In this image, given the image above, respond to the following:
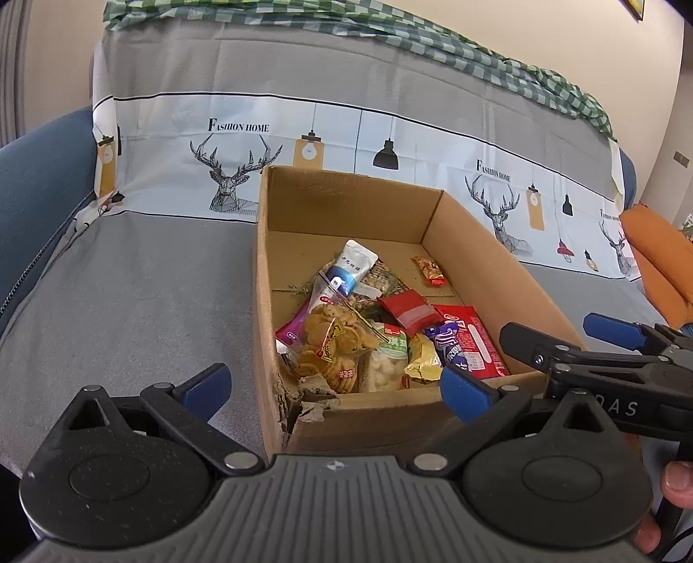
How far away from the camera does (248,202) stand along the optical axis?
1.887 feet

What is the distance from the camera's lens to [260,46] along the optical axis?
0.504 m

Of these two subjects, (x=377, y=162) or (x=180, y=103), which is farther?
(x=377, y=162)

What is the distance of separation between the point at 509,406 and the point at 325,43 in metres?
0.710

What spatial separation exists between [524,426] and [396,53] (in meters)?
0.753

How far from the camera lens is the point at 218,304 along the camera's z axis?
0.365m

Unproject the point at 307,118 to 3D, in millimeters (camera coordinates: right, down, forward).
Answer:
(-61, -352, 594)

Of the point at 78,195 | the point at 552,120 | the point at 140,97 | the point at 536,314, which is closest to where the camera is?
the point at 536,314

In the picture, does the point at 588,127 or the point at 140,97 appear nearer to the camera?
the point at 140,97

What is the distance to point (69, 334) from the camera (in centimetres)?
26.1

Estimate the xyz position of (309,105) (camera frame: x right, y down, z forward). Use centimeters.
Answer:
(-5.7, -38.1, 58.5)

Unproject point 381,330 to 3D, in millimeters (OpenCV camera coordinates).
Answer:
(44, 40, 314)

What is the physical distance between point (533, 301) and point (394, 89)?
0.549 metres

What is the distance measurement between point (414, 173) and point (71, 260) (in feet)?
2.221

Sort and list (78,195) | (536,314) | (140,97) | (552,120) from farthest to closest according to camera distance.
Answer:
(552,120), (140,97), (78,195), (536,314)

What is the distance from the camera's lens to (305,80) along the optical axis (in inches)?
22.08

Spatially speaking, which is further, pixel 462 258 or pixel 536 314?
pixel 462 258

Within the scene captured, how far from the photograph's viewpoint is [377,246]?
49.4cm

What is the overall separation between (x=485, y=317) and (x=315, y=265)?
23.1cm

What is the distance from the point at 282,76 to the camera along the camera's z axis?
54.8 cm

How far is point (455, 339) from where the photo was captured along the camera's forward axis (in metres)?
0.327

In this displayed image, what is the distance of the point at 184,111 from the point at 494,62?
0.762 meters

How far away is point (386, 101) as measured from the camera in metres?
0.609
